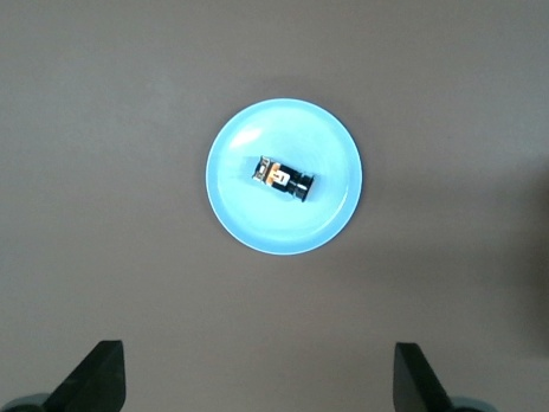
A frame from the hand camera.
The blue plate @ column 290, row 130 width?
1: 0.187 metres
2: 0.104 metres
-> 1
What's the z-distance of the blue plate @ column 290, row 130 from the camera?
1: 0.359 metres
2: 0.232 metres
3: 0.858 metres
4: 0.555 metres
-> 4
